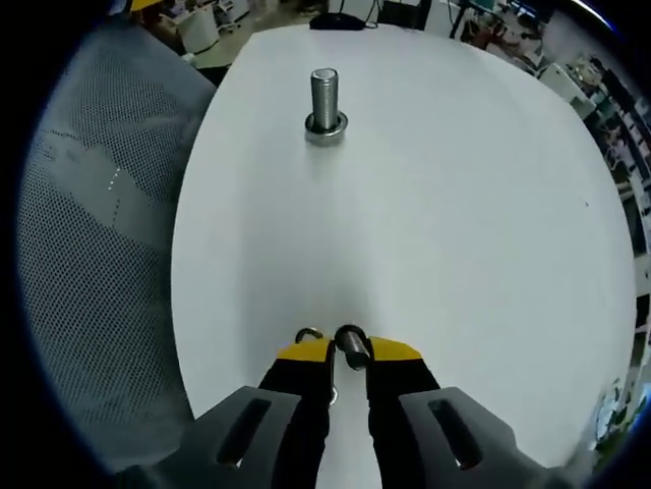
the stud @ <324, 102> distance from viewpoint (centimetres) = 14
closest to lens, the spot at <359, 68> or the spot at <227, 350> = spot at <227, 350>
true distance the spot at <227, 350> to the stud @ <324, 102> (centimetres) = 20
